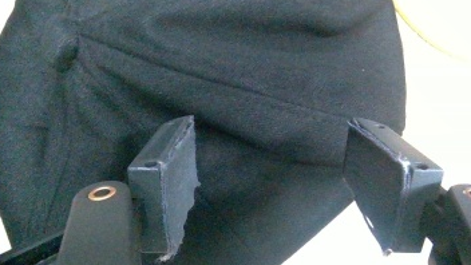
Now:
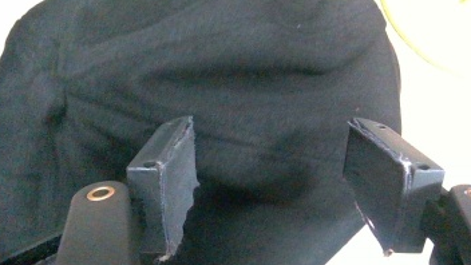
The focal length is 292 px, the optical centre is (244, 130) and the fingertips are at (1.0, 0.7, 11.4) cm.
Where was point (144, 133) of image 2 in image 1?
[154, 76]
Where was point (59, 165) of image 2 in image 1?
[68, 114]
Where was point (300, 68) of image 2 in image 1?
[307, 26]
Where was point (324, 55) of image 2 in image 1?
[331, 15]
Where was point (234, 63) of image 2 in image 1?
[244, 14]
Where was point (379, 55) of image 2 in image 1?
[385, 21]
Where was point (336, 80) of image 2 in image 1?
[342, 42]
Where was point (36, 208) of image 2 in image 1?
[44, 155]
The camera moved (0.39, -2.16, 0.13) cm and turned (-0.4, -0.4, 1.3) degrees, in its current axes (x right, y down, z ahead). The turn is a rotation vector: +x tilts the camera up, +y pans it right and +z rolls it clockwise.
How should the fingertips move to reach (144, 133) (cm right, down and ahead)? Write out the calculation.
In image 1: (154, 76)
Lens distortion: small
Without the rotation = (154, 76) rotated by (0.4, 0.4, -1.3) degrees = (155, 76)
Shift in y = 76 - 133 = -57 px
Pixels from centre = 76 - 130 = -54 px
Depth = (focal length × move down - pixels from centre × move ahead) / shift = (292 × (-2.16) - (-54) × 0.13) / (-57) = (-630.72 - (-7.02)) / (-57) = -623.7 / (-57) = 10.9 cm
Right of the camera = (x - centre x) × depth / focal length = (144 - 244) × 10.9 / 292 = -3.7 cm
Down from the camera = (y - centre y) × depth / focal length = (133 - 130) × 10.9 / 292 = 0.1 cm
From the fingertips = (right, down, depth) - fingertips = (-3.7, 0.1, 10.9) - (1.0, 0.7, 11.4) = (-4.7, -0.6, -0.5) cm
Between the fingers? maybe
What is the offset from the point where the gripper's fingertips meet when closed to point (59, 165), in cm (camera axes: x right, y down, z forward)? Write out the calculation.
In image 1: (68, 114)
Lens distortion: small
Without the rotation = (68, 114) rotated by (0.4, 0.4, -1.3) degrees = (70, 116)
Shift in y = 116 - 165 = -49 px
Pixels from centre = 116 - 130 = -14 px
Depth = (focal length × move down - pixels from centre × move ahead) / shift = (292 × (-2.16) - (-14) × 0.13) / (-49) = (-630.72 - (-1.82)) / (-49) = -628.9 / (-49) = 12.8 cm
Right of the camera = (x - centre x) × depth / focal length = (59 - 244) × 12.8 / 292 = -8.1 cm
Down from the camera = (y - centre y) × depth / focal length = (165 - 130) × 12.8 / 292 = 1.5 cm
From the fingertips = (right, down, depth) - fingertips = (-8.1, 1.5, 12.8) - (1.0, 0.7, 11.4) = (-9.1, 0.8, 1.4) cm
Between the fingers? no
